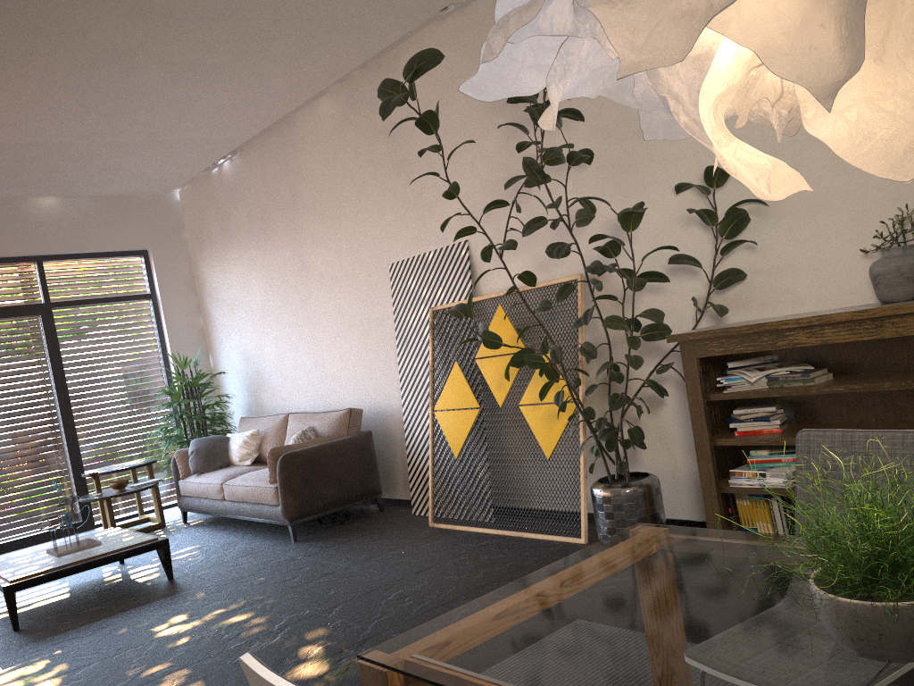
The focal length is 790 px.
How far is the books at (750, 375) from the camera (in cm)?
398.9
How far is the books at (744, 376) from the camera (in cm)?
398.2
